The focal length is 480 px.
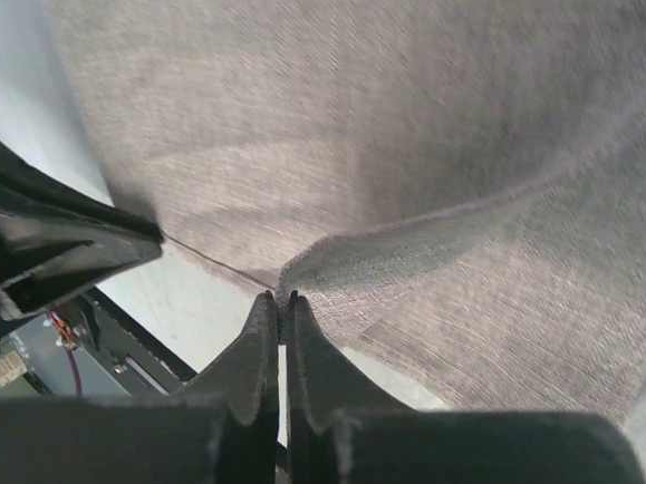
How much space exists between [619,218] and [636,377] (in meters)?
0.049

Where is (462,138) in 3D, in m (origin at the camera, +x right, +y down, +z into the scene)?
(0.037, -0.028, 0.133)

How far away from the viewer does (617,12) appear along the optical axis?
0.100m

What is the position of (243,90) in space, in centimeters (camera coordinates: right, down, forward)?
(-2.9, -5.5, 17.3)

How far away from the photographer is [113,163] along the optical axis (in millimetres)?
257

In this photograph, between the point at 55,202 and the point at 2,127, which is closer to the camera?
the point at 55,202

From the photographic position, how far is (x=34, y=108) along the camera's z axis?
0.302m

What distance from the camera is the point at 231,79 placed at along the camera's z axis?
175 millimetres

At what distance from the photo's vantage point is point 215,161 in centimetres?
20.3

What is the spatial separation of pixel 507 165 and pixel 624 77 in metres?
0.032

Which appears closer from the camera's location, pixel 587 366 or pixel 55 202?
pixel 587 366

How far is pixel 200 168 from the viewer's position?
213 millimetres

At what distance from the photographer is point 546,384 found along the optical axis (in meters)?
0.151

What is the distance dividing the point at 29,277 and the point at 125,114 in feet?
0.305

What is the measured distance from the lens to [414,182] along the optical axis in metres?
0.149

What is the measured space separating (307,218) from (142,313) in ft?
0.752

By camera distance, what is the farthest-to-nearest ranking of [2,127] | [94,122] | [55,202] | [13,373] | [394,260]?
[13,373]
[2,127]
[94,122]
[55,202]
[394,260]

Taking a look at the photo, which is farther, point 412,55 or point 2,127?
point 2,127

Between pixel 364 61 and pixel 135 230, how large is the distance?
0.512ft

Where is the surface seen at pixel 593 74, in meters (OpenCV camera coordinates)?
(0.058, -0.036, 0.108)

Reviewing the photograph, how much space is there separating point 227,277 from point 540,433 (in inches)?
8.57

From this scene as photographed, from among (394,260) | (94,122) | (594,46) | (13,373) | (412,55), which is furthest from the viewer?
(13,373)

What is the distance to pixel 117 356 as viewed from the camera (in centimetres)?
45.2
